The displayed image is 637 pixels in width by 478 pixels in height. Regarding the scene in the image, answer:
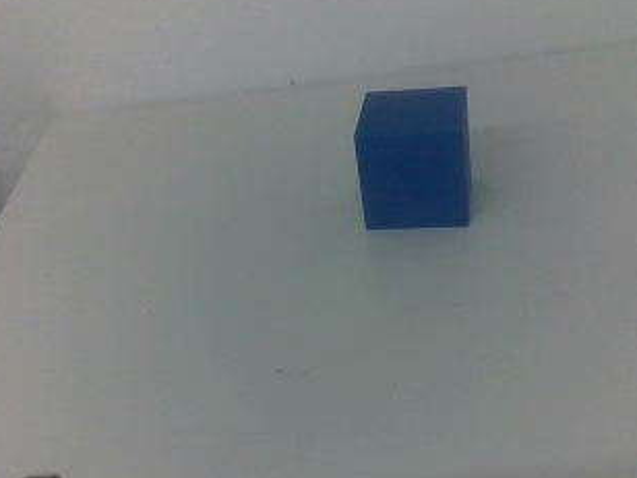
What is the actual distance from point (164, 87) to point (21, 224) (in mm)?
156

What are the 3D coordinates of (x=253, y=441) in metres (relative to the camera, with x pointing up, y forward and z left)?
(-0.072, 0.331, 0.023)

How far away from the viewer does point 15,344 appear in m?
0.402

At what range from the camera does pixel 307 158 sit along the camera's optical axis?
20.56 inches

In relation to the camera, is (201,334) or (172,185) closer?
(201,334)

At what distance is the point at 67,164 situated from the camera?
0.563m

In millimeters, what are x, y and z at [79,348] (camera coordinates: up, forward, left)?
(-46, 394, 100)

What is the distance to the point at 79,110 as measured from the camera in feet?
2.044

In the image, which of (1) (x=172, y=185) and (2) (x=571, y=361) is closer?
(2) (x=571, y=361)

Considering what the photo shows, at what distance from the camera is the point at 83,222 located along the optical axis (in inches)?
19.35

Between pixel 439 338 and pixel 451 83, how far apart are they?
25.8cm

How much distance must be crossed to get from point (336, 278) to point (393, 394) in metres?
0.085

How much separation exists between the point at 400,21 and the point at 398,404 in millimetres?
319

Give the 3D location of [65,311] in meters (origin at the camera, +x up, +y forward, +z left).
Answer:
(-0.032, 0.419, 0.113)

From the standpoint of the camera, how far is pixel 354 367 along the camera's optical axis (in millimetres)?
359

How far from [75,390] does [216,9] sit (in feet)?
0.978

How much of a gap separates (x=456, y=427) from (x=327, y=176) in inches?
8.12

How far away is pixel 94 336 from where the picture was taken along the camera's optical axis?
1.313 ft

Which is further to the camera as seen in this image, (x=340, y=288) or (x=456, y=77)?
(x=456, y=77)

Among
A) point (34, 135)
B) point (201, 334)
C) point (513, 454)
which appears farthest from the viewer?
point (34, 135)

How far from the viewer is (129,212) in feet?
1.626

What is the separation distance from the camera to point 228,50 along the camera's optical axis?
0.600 m

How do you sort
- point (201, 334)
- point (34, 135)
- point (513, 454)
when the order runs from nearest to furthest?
point (513, 454), point (201, 334), point (34, 135)
